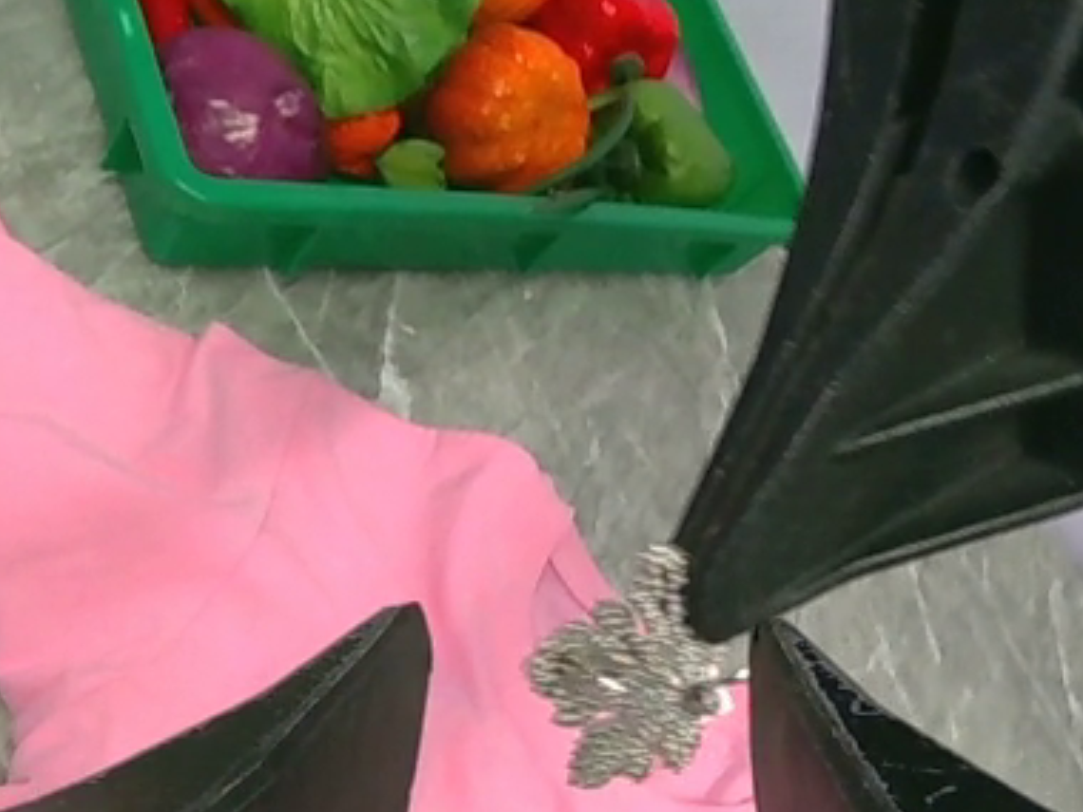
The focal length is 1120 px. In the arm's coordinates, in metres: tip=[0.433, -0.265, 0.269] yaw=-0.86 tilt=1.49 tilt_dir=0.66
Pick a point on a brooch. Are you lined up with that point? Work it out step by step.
Brooch: at (634, 670)
Going straight down, the gripper lands at: (532, 674)
Error right in the picture ≈ 0.016 m
Error up in the picture ≈ 0.005 m
Picture right, in the arm's axes = (cos(yaw), sin(yaw)) = (cos(-0.86), sin(-0.86)) = (0.652, -0.758)
Picture up, in the arm's axes = (-sin(yaw), cos(yaw)) = (0.758, 0.652)
Move = error right × picture right + error up × picture up = 0.016 × (0.652, -0.758) + 0.005 × (0.758, 0.652) = (0.014, -0.009) m
Goal = tip + move = (0.433, -0.265) + (0.014, -0.009) = (0.447, -0.274) m
Length of the move = √(0.014² + (-0.009)²) = 0.017 m
Lined up (within 0.02 m)? 0.017 < 0.02, so yes
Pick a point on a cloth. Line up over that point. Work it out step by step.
Cloth: at (235, 557)
Going straight down, the gripper lands at: (532, 674)
Error right in the picture ≈ 0.001 m
Error up in the picture ≈ 0.125 m
Picture right, in the arm's axes = (cos(yaw), sin(yaw)) = (cos(-0.86), sin(-0.86)) = (0.652, -0.758)
Picture up, in the arm's axes = (-sin(yaw), cos(yaw)) = (0.758, 0.652)
Move = error right × picture right + error up × picture up = 0.001 × (0.652, -0.758) + 0.125 × (0.758, 0.652) = (0.095, 0.081) m
Goal = tip + move = (0.433, -0.265) + (0.095, 0.081) = (0.528, -0.184) m
Length of the move = √(0.095² + 0.081²) = 0.125 m
Lined up to begin with (within 0.02 m)? 0.125 ≥ 0.02, so no
